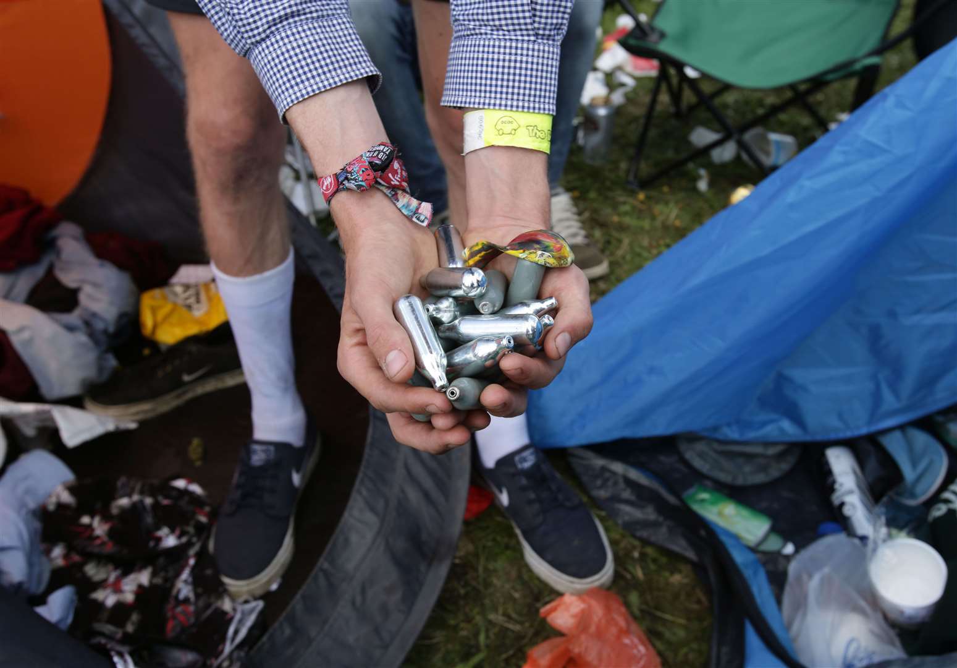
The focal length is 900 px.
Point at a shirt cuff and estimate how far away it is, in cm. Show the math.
Location: (311, 60)
Edges: (256, 72), (364, 50)
Span in the image = √((364 − 256)² + (72 − 50)²) = 110 px
True span ≈ 9.8 cm
Depth = focal length × true span / span in the image = 900 × 9.8 / 110 = 80.2 cm
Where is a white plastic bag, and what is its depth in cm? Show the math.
Location: (836, 608)
Edges: (812, 542), (857, 667)
Span in the image = √((857 − 812)² + (667 − 542)²) = 133 px
True span ≈ 14.7 cm
Depth = focal length × true span / span in the image = 900 × 14.7 / 133 = 99.5 cm
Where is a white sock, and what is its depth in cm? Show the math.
Location: (266, 348)
Edges: (254, 275), (283, 442)
Span in the image = √((283 − 254)² + (442 − 275)²) = 169 px
True span ≈ 20.2 cm
Depth = focal length × true span / span in the image = 900 × 20.2 / 169 = 107.6 cm
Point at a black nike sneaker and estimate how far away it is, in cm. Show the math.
Location: (261, 514)
Edges: (235, 598), (309, 418)
Span in the image = √((309 − 235)² + (598 − 418)²) = 195 px
True span ≈ 23.9 cm
Depth = focal length × true span / span in the image = 900 × 23.9 / 195 = 110.3 cm
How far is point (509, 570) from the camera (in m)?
1.136
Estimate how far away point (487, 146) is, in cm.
84.1
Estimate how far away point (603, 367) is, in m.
1.131
